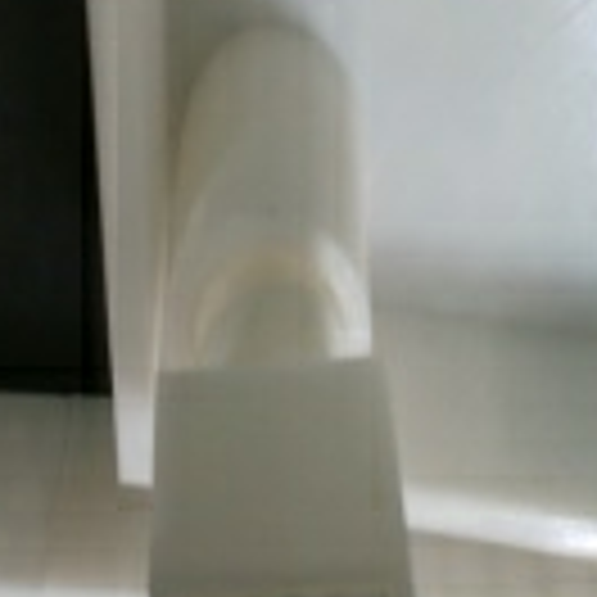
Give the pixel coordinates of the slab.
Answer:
(581, 133)

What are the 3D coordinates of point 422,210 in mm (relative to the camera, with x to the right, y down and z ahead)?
(24, -10, 144)

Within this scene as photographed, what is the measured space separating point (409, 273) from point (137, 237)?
6.4 cm

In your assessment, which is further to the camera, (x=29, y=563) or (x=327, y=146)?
(x=29, y=563)

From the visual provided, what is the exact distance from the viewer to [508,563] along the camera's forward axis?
15.2cm

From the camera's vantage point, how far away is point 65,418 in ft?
0.53

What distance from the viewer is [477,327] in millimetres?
152

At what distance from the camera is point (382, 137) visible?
136 mm

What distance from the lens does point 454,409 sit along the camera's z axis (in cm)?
14.5

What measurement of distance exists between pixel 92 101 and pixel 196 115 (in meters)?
0.03

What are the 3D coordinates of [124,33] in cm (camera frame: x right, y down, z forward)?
(-2.8, -2.4, 11.3)

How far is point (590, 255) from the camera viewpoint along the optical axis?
148mm

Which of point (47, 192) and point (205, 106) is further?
point (47, 192)

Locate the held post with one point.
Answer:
[273, 359]

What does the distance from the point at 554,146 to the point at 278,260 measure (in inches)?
2.61

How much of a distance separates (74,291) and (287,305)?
0.07 m

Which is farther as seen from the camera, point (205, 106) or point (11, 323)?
point (11, 323)

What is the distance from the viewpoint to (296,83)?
0.10m

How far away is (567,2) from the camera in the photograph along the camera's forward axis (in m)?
0.12
